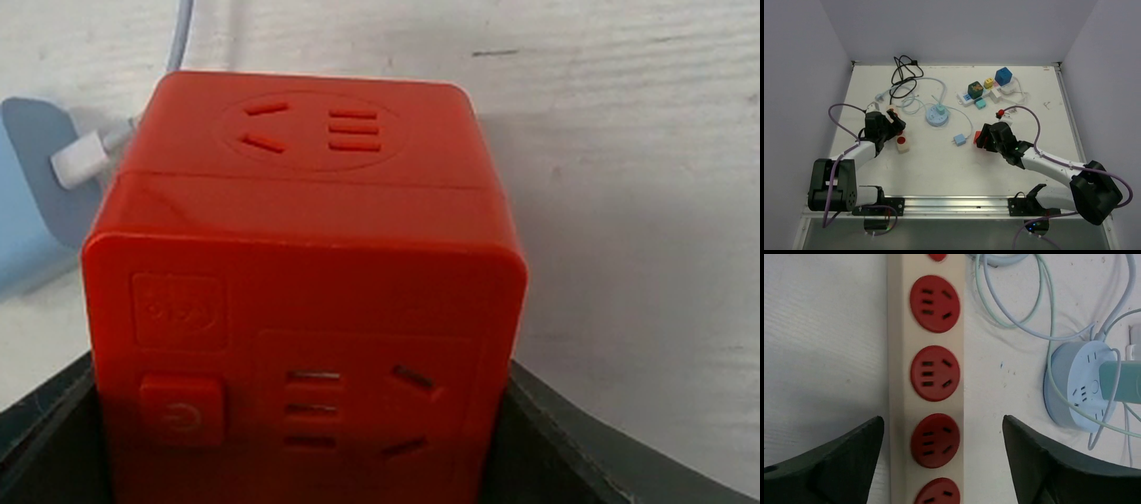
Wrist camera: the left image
(1) Please estimate the fingertips' distance from the red cube socket at (x=300, y=236).
A) 0.023 metres
B) 0.048 metres
Solution: B
